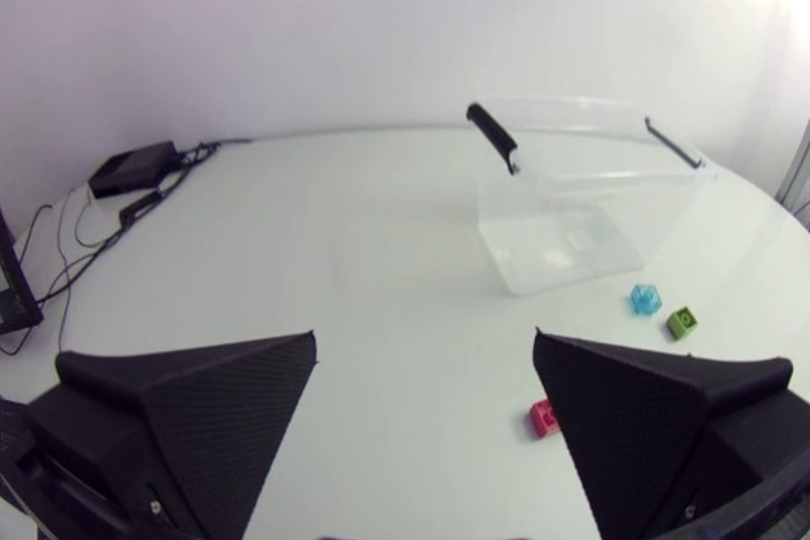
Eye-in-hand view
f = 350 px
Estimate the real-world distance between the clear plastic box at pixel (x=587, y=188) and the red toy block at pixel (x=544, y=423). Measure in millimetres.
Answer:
It comes to 207 millimeters.
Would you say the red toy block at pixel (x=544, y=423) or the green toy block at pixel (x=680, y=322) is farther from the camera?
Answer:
I'd go with the green toy block.
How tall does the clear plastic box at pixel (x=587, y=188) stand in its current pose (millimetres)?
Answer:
It stands 184 millimeters high.
